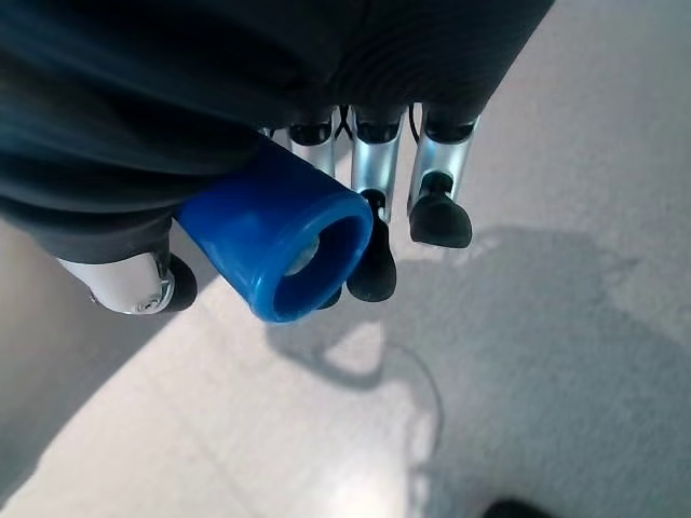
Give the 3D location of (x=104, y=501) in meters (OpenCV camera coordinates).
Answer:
(-0.237, 0.238, 0.359)

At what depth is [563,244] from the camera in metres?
0.384

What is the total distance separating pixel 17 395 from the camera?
420mm

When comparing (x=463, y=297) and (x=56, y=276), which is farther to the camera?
(x=56, y=276)

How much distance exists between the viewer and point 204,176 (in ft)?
0.241

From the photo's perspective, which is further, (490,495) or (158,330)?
(158,330)

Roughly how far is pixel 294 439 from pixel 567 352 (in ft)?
0.934

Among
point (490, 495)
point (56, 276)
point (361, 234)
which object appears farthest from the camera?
point (56, 276)

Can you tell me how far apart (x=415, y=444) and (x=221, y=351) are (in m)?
0.226

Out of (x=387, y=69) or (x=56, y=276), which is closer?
(x=387, y=69)

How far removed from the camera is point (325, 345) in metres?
0.369

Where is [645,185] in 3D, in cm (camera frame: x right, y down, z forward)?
(37.4, -10.8, 39.9)

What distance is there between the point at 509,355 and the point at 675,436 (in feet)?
0.495

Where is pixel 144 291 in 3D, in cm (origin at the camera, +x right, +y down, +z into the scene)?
(-5.4, 0.5, 10.0)

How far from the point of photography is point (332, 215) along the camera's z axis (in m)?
0.087

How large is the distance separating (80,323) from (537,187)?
596mm

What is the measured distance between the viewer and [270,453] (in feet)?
1.113

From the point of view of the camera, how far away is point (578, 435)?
0.310 m

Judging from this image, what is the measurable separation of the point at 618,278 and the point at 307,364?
34.2cm

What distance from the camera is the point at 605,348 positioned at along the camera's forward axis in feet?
1.101

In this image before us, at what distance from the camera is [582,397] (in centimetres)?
32.1

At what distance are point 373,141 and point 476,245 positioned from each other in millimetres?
304

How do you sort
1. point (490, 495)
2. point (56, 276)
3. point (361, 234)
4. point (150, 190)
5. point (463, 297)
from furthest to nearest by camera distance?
point (56, 276)
point (463, 297)
point (490, 495)
point (361, 234)
point (150, 190)
